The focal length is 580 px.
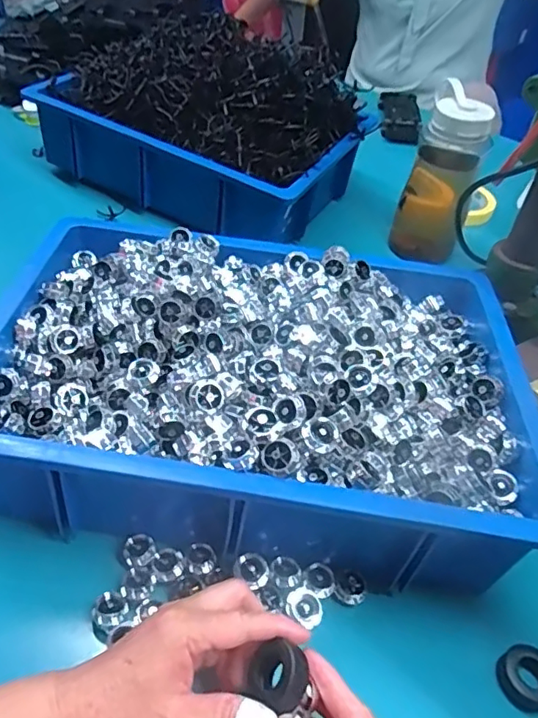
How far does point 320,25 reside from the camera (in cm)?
119.4

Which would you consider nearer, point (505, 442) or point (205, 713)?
point (205, 713)

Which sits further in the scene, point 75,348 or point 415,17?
point 415,17

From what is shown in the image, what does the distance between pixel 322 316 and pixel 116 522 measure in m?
0.244

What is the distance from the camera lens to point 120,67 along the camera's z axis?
2.645 ft

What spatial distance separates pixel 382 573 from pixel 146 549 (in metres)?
0.177

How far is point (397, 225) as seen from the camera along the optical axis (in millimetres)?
847

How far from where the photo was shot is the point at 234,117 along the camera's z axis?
2.615 ft

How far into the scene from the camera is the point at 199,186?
77.1 cm

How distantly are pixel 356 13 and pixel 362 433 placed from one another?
1.621 meters

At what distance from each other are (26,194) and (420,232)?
64.2 cm

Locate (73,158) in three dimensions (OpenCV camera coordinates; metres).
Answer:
(-0.309, -0.317, 0.883)

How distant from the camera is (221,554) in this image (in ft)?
1.454

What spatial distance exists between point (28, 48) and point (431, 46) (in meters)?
1.013

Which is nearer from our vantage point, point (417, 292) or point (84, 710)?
point (84, 710)

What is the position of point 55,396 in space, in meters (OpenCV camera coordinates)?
(-0.171, 0.030, 0.449)

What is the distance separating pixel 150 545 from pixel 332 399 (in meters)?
0.177

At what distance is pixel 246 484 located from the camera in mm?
379

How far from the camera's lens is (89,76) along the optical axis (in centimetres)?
86.2

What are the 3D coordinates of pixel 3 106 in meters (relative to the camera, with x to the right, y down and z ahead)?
(-0.525, -0.500, 1.093)

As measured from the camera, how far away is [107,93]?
828 mm

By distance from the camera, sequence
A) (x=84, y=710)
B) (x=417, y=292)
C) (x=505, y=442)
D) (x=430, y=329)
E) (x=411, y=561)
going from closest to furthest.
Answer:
1. (x=84, y=710)
2. (x=411, y=561)
3. (x=505, y=442)
4. (x=430, y=329)
5. (x=417, y=292)

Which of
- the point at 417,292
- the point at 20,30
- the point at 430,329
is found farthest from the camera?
the point at 20,30
